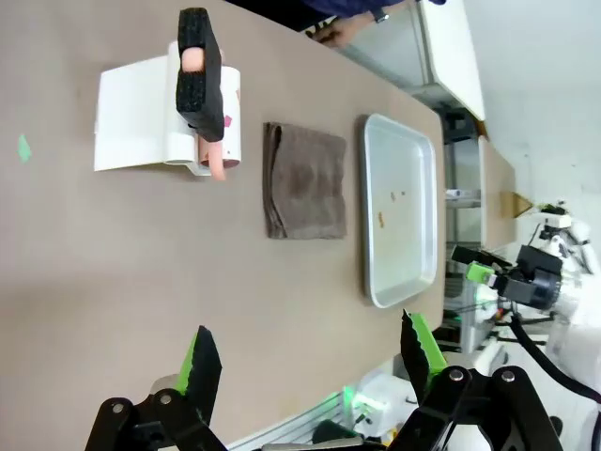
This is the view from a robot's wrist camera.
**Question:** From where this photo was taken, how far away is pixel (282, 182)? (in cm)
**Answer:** 45.1cm.

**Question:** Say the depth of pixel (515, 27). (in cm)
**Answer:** 197.3cm.

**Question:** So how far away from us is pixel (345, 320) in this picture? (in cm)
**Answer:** 57.8cm.

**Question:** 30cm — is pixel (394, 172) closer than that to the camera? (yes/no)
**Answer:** No.

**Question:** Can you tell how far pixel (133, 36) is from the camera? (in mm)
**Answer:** 287mm.

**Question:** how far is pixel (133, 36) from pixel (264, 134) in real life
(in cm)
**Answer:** 21.4cm.

